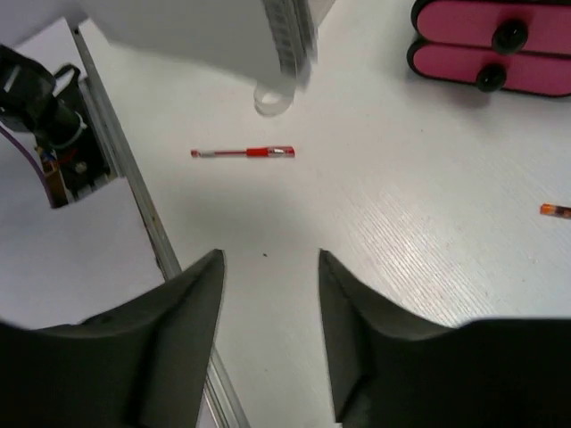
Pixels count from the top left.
Q: Rotating the picture 90 degrees counterclockwise, which would sit farther left, the black knob near (510, 36) or the red pen near (274, 151)?
A: The black knob.
Q: If the black knob near (510, 36) and the red pen near (274, 151) are sorted by x with reverse=False, which ends up last, the red pen near (274, 151) or the black knob near (510, 36)?
A: The black knob.
Q: Split the photo with one vertical cut so the black knob near (510, 36) and the red pen near (274, 151) land in different parts: is the red pen near (274, 151) in the left or right part?
A: Left.
